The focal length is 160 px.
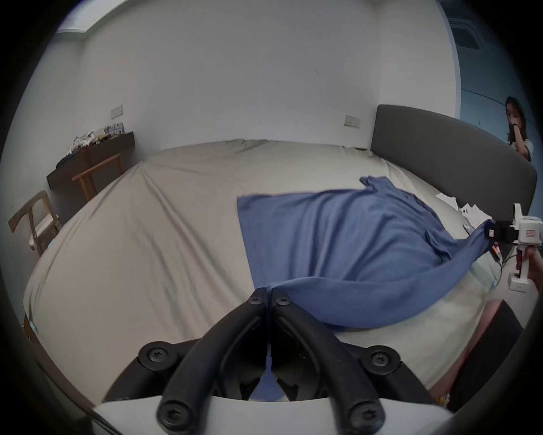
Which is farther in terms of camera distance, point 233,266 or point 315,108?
point 315,108

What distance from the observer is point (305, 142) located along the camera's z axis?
1.292 meters

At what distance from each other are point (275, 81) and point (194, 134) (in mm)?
775

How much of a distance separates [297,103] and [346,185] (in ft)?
3.122

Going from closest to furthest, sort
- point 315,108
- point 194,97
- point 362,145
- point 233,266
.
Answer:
point 233,266 < point 194,97 < point 315,108 < point 362,145

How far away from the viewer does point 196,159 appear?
795mm

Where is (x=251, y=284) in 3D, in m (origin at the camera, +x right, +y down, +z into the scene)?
(-0.033, 0.105, 0.240)

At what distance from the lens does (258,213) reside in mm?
388

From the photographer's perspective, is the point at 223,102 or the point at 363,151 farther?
the point at 363,151

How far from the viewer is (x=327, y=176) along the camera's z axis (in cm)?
64.4

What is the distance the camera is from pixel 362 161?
0.953 meters

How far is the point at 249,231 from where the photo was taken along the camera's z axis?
34.0 cm

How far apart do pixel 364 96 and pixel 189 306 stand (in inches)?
70.77

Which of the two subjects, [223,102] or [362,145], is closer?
[223,102]

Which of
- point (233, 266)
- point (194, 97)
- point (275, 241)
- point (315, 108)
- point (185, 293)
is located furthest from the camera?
point (315, 108)

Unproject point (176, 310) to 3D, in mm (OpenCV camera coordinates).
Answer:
(-144, 139, 190)

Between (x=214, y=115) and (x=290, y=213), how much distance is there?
1158mm

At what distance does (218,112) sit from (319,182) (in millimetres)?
1036

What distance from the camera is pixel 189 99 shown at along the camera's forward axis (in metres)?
0.936

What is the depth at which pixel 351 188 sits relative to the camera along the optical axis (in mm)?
554

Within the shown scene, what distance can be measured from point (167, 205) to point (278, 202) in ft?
1.072

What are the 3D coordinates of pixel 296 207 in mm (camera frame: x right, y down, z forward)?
(63, -27, 405)

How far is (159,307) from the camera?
18.7 cm
